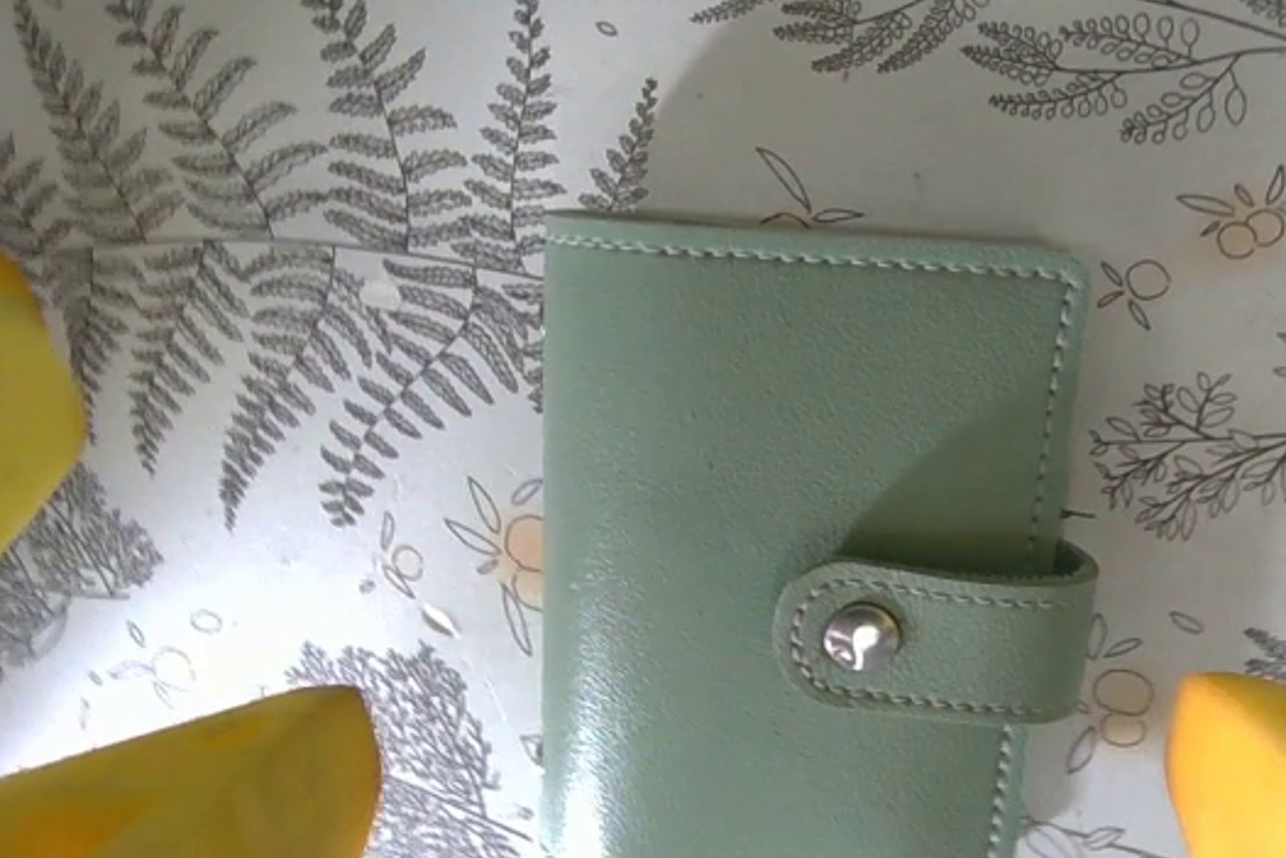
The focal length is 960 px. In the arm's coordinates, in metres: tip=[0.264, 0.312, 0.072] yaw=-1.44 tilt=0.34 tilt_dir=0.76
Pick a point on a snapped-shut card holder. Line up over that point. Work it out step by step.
Snapped-shut card holder: at (817, 597)
Spot straight below the gripper: (824, 588)
Offset right in the image ~ -0.001 m
Offset up in the image ~ -0.001 m
Image right, in the arm's axes = (cos(yaw), sin(yaw)) = (cos(-1.44), sin(-1.44)) = (0.130, -0.991)
Image up, in the arm's axes = (-sin(yaw), cos(yaw)) = (0.991, 0.130)
Move = offset right * image right + offset up * image up = -0.001 * (0.130, -0.991) + (-0.001) * (0.991, 0.130) = (-0.001, 0.001) m
Target = tip + move = (0.264, 0.312) + (-0.001, 0.001) = (0.263, 0.313) m
Distance to move = sqrt((-0.001)**2 + 0.001**2) = 0.001 m
Already lined up (within 0.02 m)? 0.001 < 0.02, so yes
